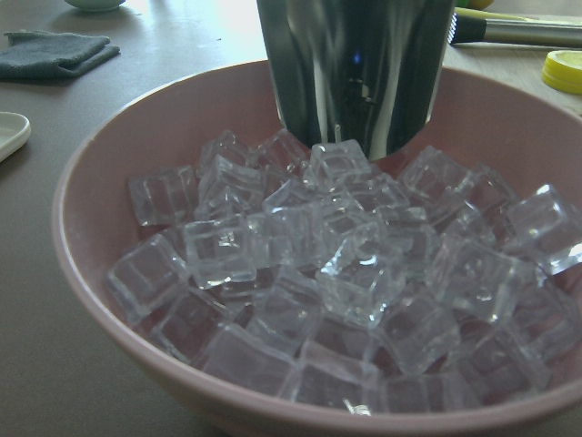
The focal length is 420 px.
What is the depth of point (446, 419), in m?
0.08
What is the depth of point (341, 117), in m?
0.20
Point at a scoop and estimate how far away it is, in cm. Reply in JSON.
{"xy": [355, 73], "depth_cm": 18.7}
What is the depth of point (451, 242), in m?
0.14
